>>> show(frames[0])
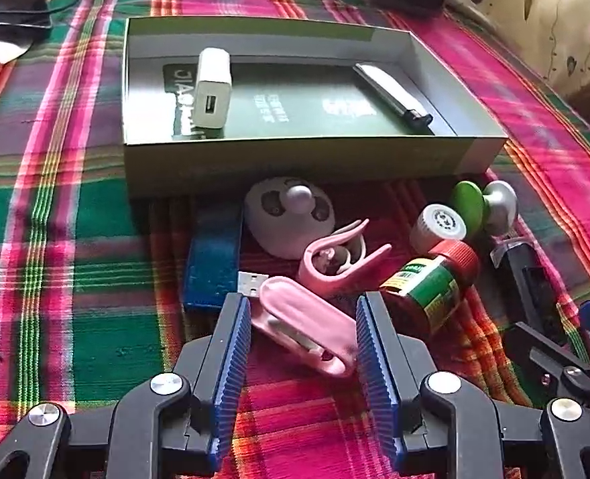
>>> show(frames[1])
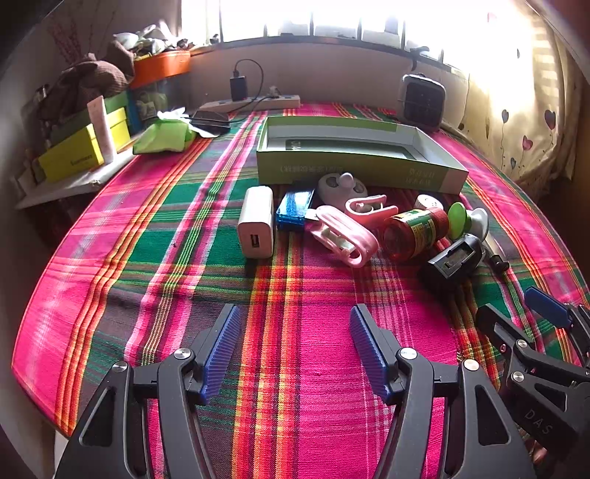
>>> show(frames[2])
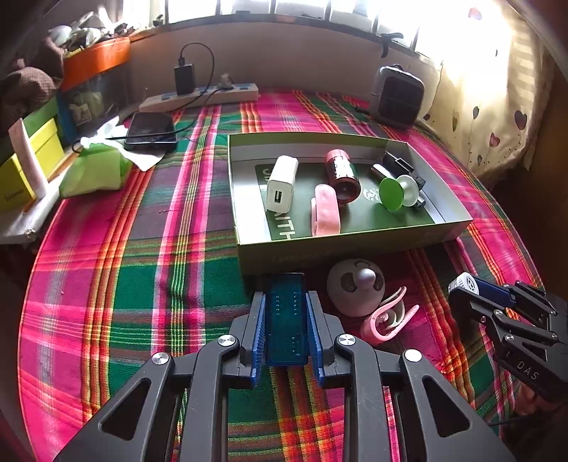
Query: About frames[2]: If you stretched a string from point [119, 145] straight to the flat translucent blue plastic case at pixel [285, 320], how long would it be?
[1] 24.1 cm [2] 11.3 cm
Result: [1] 24.1 cm
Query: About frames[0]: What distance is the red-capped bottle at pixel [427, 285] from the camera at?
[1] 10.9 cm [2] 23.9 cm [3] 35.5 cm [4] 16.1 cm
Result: [4] 16.1 cm
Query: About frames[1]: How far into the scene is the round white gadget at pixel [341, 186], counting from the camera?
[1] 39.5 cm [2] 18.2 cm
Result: [2] 18.2 cm
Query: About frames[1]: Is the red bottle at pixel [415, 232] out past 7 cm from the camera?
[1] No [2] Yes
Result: [2] Yes
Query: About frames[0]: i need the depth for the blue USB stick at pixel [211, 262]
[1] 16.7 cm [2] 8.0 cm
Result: [1] 16.7 cm
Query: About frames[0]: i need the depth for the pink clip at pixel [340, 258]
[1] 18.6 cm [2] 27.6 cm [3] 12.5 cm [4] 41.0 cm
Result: [1] 18.6 cm
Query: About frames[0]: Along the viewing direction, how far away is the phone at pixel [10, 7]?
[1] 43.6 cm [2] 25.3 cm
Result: [2] 25.3 cm
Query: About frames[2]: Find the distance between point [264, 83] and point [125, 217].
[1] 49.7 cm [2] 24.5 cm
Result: [1] 49.7 cm
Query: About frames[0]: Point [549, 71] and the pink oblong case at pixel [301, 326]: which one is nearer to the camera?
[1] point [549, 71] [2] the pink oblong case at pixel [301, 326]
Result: [2] the pink oblong case at pixel [301, 326]
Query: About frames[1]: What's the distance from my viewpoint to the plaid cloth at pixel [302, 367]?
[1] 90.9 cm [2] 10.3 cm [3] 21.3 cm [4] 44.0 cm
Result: [2] 10.3 cm
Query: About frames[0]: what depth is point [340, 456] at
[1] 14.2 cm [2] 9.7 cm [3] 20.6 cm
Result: [1] 14.2 cm
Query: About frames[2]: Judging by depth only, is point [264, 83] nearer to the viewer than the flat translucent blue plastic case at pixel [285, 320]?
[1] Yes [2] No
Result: [2] No
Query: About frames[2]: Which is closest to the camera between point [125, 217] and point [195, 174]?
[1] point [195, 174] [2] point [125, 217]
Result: [2] point [125, 217]
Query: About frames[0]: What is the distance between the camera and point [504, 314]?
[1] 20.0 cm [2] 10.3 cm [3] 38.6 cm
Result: [1] 20.0 cm
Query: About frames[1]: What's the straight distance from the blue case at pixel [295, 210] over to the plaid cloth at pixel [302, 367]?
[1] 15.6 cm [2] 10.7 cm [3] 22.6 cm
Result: [2] 10.7 cm
